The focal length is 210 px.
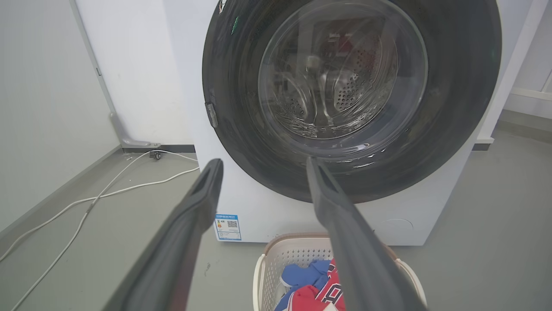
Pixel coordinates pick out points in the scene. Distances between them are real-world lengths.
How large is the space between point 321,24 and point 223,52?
17.7cm

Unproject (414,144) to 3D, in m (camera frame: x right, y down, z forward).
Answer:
(0.270, -0.011, 0.402)

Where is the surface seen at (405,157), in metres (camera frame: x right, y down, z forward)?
(0.259, 0.016, 0.412)

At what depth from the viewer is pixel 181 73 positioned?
0.394m

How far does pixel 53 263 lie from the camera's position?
2.044ft

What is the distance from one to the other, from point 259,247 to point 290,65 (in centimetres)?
52.9

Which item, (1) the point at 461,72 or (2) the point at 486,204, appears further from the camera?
(2) the point at 486,204

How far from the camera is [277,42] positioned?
37.3cm

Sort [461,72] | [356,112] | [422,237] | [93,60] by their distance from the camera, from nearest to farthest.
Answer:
[461,72]
[356,112]
[422,237]
[93,60]

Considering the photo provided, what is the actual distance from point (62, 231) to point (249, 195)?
77.0 centimetres

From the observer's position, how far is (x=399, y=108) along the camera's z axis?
0.427m

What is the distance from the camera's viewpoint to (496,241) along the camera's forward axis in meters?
0.616

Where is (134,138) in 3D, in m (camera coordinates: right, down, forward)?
(-0.789, -0.063, 1.182)

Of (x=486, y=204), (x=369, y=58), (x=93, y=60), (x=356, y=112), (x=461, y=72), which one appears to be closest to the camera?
(x=461, y=72)

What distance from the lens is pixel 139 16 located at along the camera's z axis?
2.866ft

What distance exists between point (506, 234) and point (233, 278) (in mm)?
870

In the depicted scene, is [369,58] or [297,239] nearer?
[369,58]

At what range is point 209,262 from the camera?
61.9 centimetres

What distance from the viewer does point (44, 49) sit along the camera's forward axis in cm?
75.7

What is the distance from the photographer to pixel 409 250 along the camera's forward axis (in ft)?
2.027

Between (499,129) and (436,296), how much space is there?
4.320ft

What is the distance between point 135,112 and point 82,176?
1.346ft

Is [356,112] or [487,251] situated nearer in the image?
[356,112]
